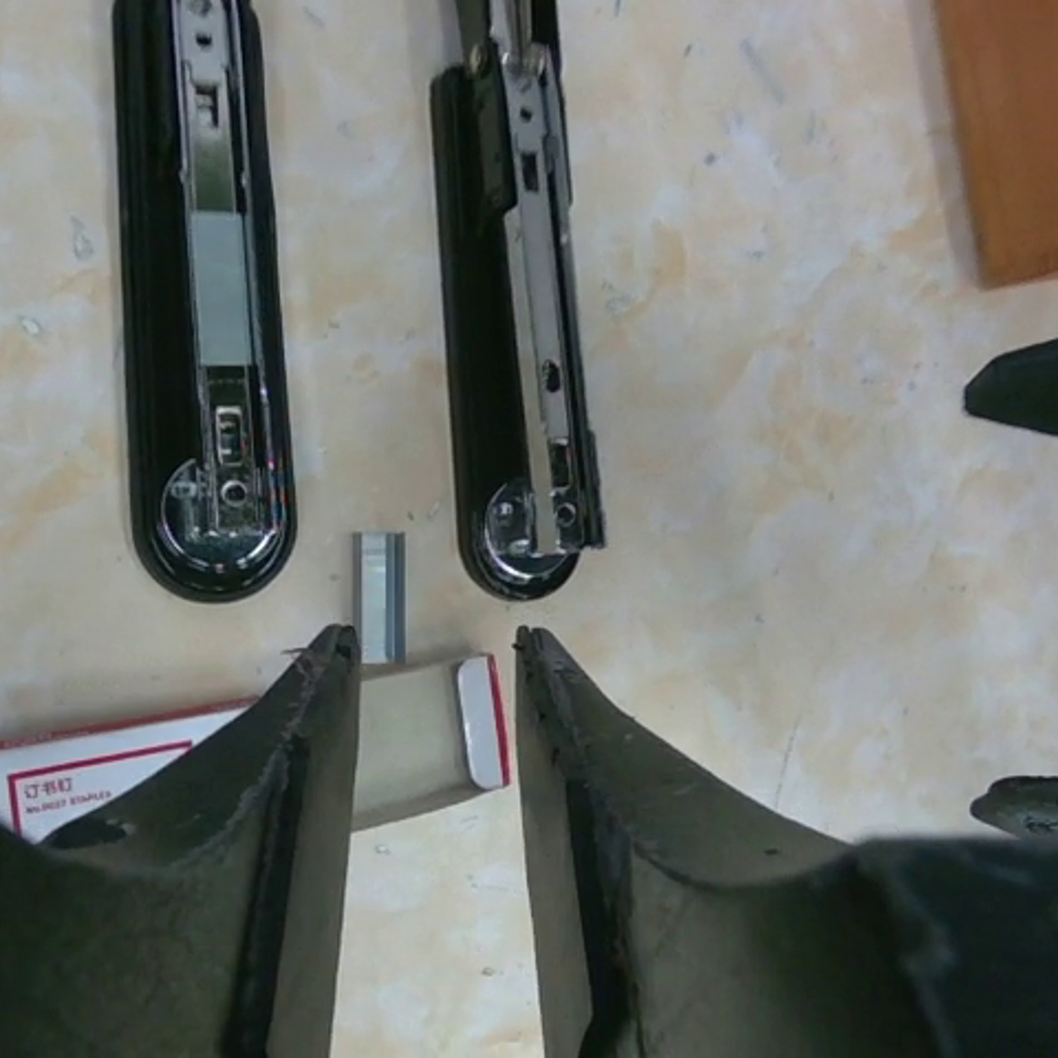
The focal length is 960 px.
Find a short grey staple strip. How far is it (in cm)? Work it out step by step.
Pixel: (378, 598)
Edges: (380, 532), (380, 664)
Size in the image = 664 - 532 = 132 px
Real size ≈ 3.7 cm
Distance = focal length × real size / size in the image = 960 × 3.7 / 132 = 26.9 cm
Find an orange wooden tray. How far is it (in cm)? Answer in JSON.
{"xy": [1032, 155], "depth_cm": 32.1}
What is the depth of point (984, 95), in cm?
33.2
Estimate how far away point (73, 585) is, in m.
0.237
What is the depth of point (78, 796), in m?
0.225
